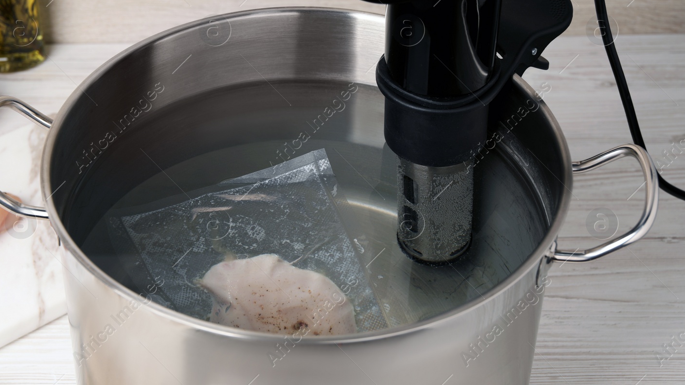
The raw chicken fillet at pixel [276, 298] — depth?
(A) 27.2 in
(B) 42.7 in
(A)

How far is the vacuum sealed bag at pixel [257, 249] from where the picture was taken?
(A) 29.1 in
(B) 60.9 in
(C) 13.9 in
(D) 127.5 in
(A)

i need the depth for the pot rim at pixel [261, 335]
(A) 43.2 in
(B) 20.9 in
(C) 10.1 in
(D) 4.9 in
(B)

